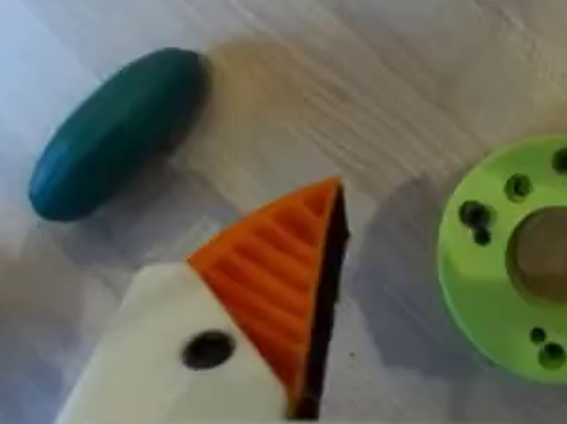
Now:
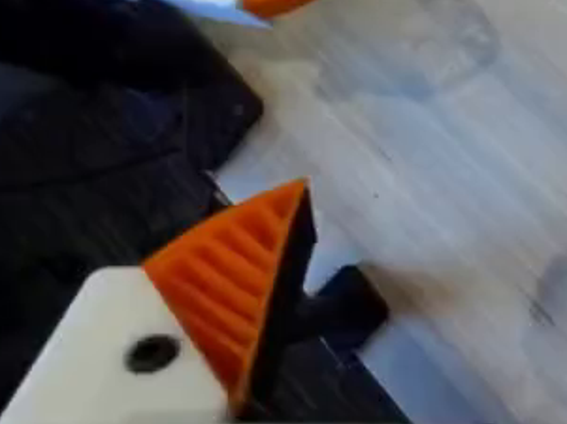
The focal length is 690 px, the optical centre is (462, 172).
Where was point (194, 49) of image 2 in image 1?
out of view
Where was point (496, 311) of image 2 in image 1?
out of view
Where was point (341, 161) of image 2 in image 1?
out of view
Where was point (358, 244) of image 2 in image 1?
out of view
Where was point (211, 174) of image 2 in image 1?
out of view
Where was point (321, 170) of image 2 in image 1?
out of view
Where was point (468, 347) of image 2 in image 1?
out of view
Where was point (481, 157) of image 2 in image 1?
out of view
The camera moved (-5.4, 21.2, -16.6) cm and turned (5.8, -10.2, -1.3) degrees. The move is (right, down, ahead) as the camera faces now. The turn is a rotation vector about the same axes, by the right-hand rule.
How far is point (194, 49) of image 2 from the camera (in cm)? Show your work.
In image 1: out of view, so can't triangulate
Depth by eye ≈ 52.2 cm
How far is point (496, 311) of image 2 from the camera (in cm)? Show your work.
In image 1: out of view, so can't triangulate
Depth by eye ≈ 43.3 cm
